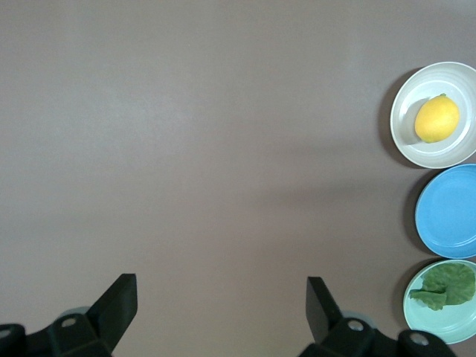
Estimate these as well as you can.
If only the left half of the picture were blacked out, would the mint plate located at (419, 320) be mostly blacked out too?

no

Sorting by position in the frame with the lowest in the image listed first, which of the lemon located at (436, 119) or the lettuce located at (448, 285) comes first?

the lettuce

